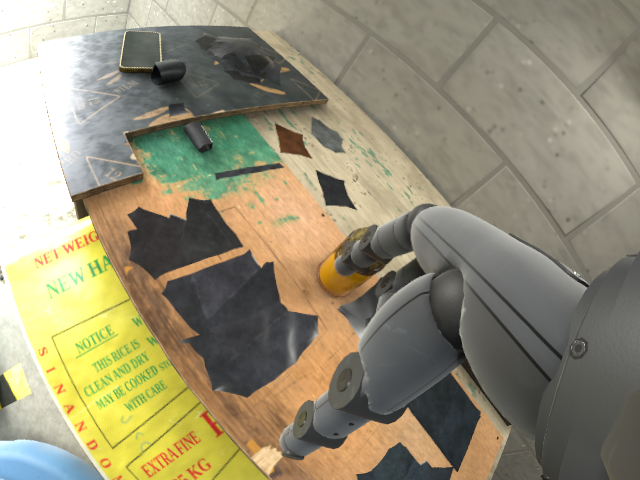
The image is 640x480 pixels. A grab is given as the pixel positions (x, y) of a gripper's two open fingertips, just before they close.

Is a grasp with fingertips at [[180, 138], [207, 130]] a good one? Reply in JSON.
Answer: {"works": true}

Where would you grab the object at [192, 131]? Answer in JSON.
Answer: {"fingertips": [[183, 142], [210, 136]]}

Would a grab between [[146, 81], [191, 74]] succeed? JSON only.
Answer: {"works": true}

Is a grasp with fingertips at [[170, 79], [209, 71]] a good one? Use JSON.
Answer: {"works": false, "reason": "finger_hits_object"}

